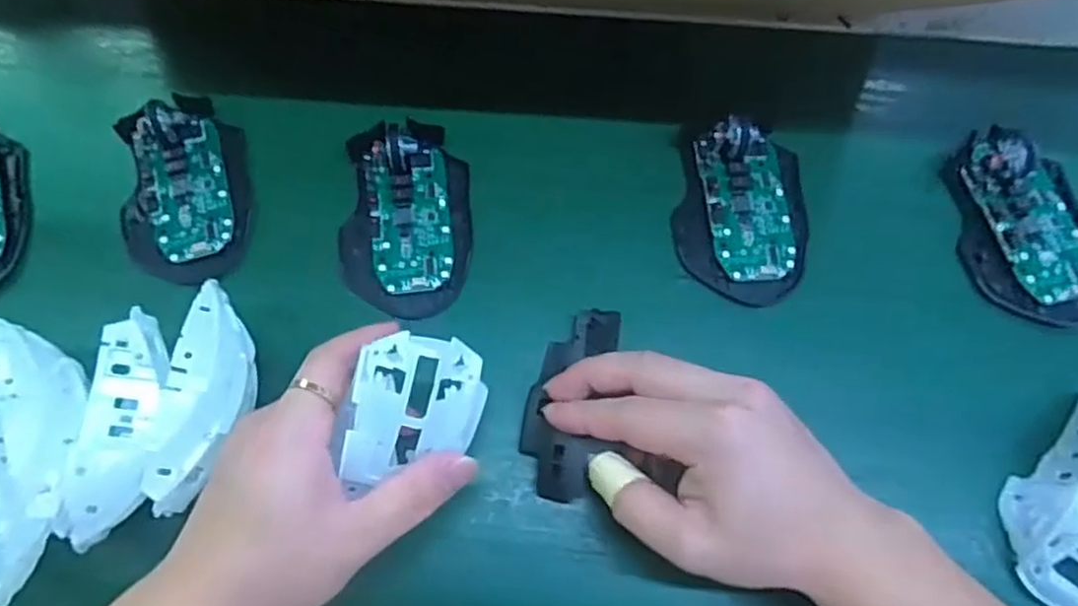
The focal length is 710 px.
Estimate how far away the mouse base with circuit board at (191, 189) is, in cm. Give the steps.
Opposite edges: (183, 94), (183, 285)
Physical size ~ 11.1 cm
Size in the image = 285 - 94 = 191 px
Depth = focal length * physical size / size in the image = 710 * 11.1 / 191 = 41.3 cm
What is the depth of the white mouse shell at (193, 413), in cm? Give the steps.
Opposite edges: (223, 290), (157, 518)
Physical size ~ 11.7 cm
Size in the image = sqrt((223 - 157)**2 + (518 - 290)**2) = 237 px
Depth = focal length * physical size / size in the image = 710 * 11.7 / 237 = 35.1 cm
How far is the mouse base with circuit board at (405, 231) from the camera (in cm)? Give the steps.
Opposite edges: (406, 119), (405, 320)
Physical size ~ 11.5 cm
Size in the image = sqrt((406 - 405)**2 + (320 - 119)**2) = 201 px
Depth = focal length * physical size / size in the image = 710 * 11.5 / 201 = 40.6 cm
